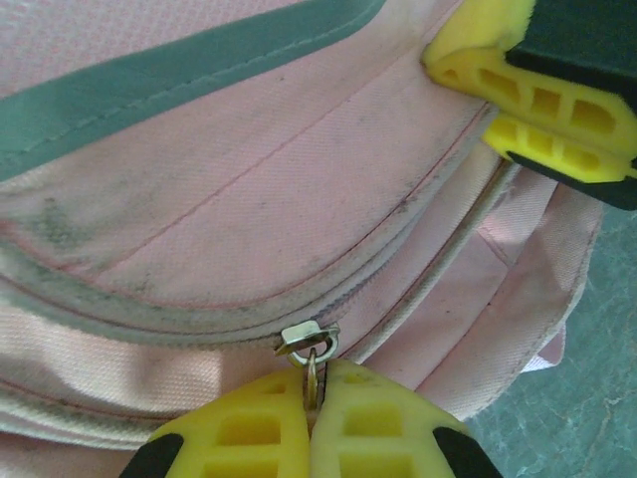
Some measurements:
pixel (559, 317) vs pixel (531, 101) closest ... pixel (531, 101)
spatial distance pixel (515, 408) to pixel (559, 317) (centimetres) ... 10.9
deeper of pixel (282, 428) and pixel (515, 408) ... pixel (515, 408)
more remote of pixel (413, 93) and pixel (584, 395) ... pixel (584, 395)
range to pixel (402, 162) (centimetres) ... 10.3
